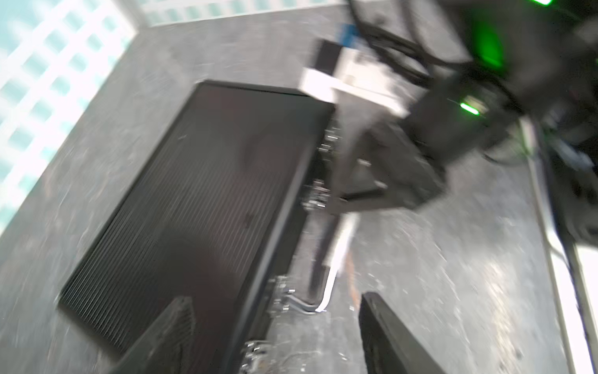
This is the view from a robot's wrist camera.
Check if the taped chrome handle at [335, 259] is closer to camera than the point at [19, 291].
Yes
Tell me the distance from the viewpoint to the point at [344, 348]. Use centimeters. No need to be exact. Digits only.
25
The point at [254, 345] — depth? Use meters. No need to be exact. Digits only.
0.23
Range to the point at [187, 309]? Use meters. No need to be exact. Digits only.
0.09
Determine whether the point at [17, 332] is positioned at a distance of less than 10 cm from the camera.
No
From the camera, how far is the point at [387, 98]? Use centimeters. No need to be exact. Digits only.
22
